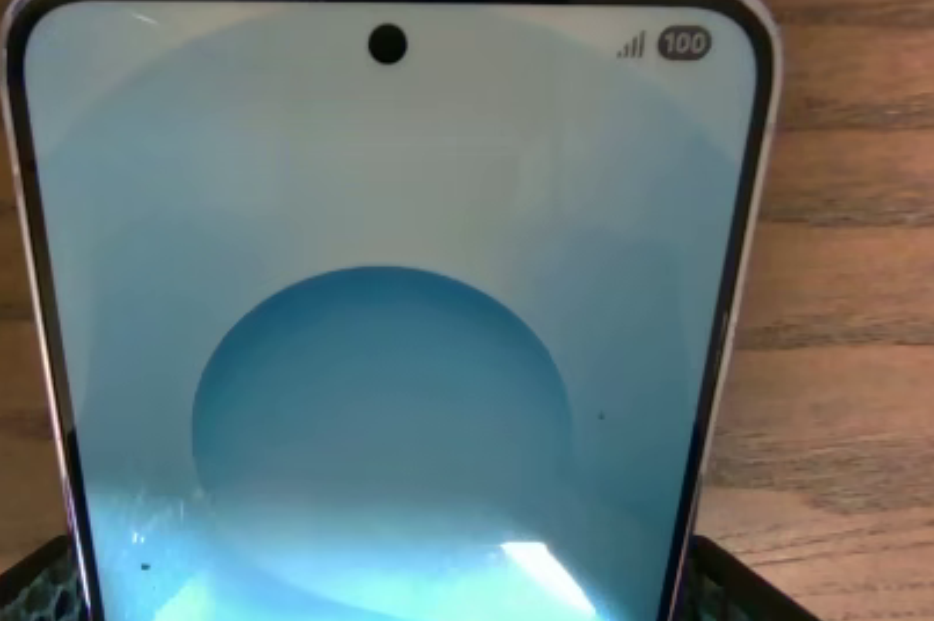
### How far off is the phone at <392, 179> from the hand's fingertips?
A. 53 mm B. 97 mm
A. 53 mm

